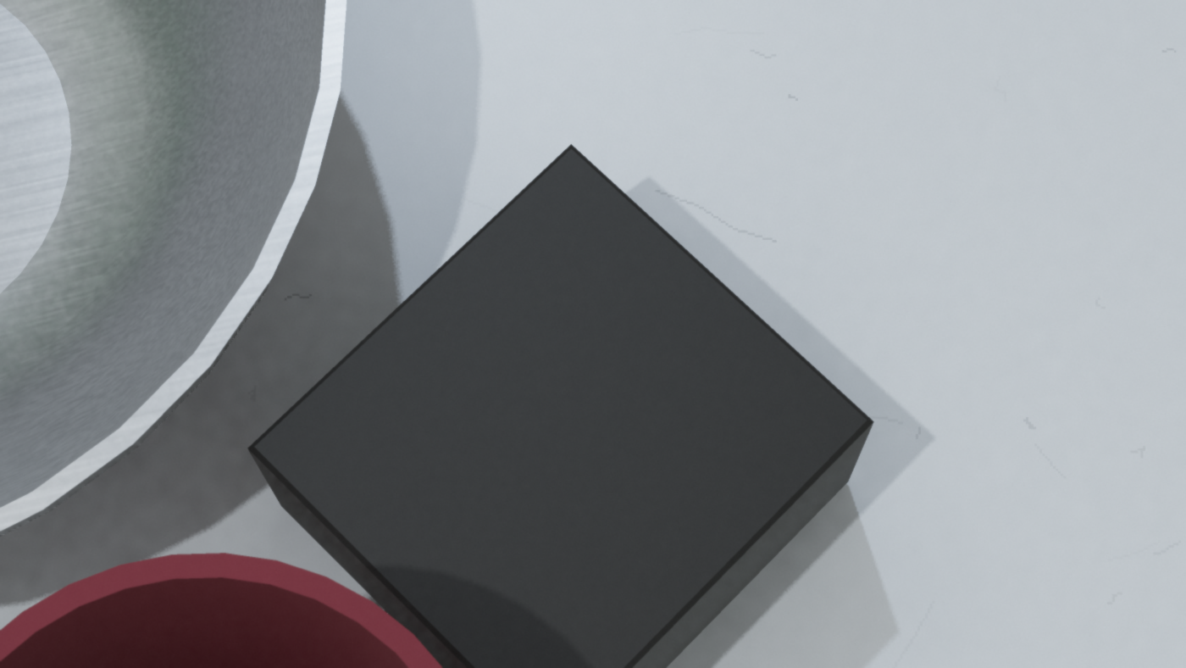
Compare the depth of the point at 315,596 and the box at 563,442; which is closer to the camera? point at 315,596
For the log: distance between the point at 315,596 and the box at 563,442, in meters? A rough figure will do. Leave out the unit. 0.07
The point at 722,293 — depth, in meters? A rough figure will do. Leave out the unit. 0.34
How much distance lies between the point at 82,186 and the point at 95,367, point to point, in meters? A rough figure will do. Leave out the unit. 0.04
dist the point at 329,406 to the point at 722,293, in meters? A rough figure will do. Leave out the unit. 0.06
